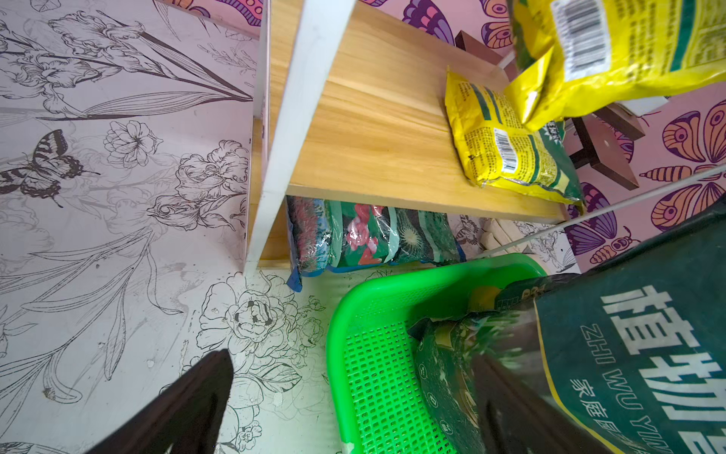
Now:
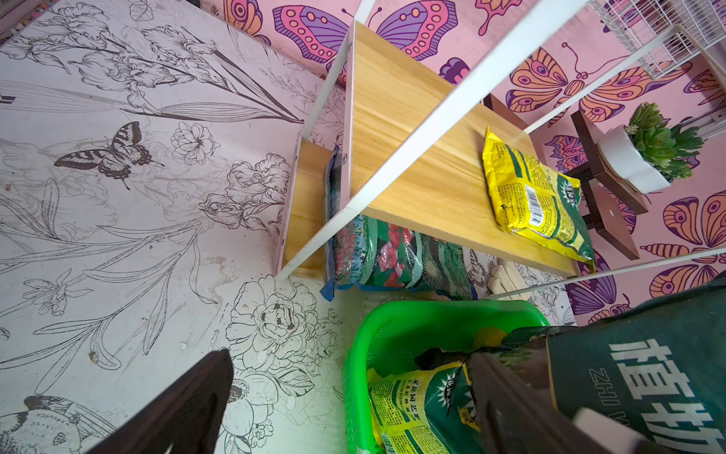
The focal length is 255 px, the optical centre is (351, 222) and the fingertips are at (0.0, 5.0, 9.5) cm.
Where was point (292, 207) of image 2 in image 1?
[250, 196]
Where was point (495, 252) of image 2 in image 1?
[466, 211]
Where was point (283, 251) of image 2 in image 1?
[246, 245]
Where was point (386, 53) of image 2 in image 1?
out of view
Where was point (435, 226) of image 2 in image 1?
[385, 194]
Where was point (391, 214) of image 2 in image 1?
[326, 189]
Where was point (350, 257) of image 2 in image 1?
[313, 241]
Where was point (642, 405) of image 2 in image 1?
[639, 361]
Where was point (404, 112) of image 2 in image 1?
[340, 63]
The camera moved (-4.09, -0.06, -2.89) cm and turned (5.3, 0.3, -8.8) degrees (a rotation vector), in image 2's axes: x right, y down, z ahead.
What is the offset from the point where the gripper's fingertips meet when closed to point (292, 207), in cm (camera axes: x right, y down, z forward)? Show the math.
In image 1: (250, 196)
Lens distortion: small
Without the rotation = (250, 196) rotated by (-5.3, -0.3, 8.8) degrees = (253, 204)
Parallax in x = 253 - 292 = -39 px
Pixels from centre = 253 - 351 = -98 px
Depth = (focal length · move right - pixels from centre · move ahead) / parallax = (255 · (-4.09) - (-98) · (-2.89)) / (-39) = (-1042.95 - 283.22) / (-39) = -1326.17 / (-39) = 34.0 cm
Right of the camera = (x - centre x) · depth / focal length = (292 - 351) · 34.0 / 255 = -7.9 cm
Down from the camera = (y - centre y) · depth / focal length = (207 - 222) · 34.0 / 255 = -2.0 cm
From the fingertips = (right, down, depth) - fingertips = (-7.9, -2.0, 34.0) - (0.0, 5.0, 9.5) = (-7.9, -7.0, 24.5) cm
Between the fingers? no
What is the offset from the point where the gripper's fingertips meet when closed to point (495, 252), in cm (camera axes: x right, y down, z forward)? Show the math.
In image 1: (466, 211)
Lens distortion: small
Without the rotation = (466, 211) rotated by (-5.3, -0.3, 8.8) degrees = (463, 252)
Parallax in x = 463 - 495 = -32 px
Pixels from centre = 463 - 351 = 112 px
Depth = (focal length · move right - pixels from centre · move ahead) / parallax = (255 · (-4.09) - 112 · (-2.89)) / (-32) = (-1042.95 - (-323.68)) / (-32) = -719.27 / (-32) = 22.5 cm
Right of the camera = (x - centre x) · depth / focal length = (495 - 351) · 22.5 / 255 = 12.7 cm
Down from the camera = (y - centre y) · depth / focal length = (252 - 222) · 22.5 / 255 = 2.6 cm
From the fingertips = (right, down, depth) - fingertips = (12.7, 2.6, 22.5) - (0.0, 5.0, 9.5) = (12.7, -2.4, 13.0) cm
Between the fingers? no
